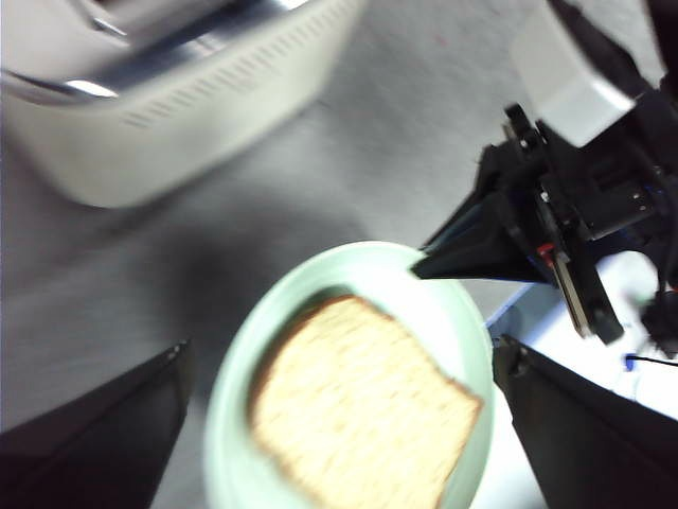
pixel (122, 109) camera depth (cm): 22.6
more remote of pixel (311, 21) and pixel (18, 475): pixel (311, 21)
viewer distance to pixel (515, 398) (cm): 11.8
